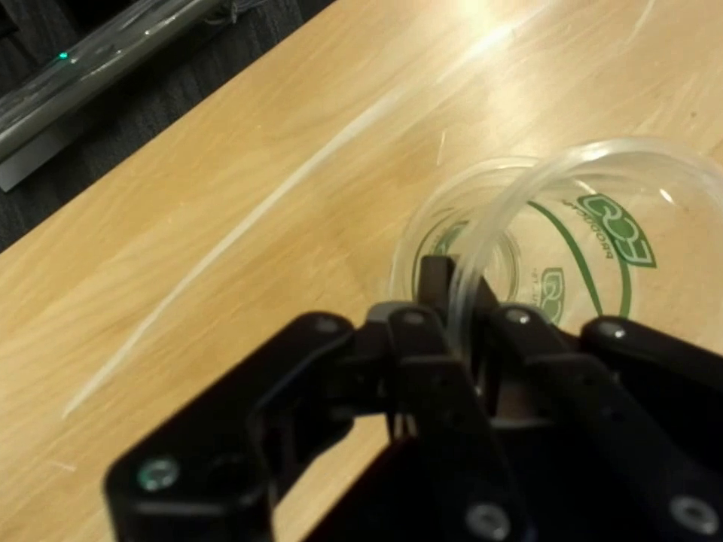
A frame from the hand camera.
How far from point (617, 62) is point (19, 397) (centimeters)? 36.0 cm
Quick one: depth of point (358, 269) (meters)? 0.285 m
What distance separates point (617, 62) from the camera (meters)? 0.324 m
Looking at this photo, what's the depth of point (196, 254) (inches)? 10.5 in
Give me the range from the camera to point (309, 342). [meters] 0.114 m
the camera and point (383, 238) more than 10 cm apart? yes
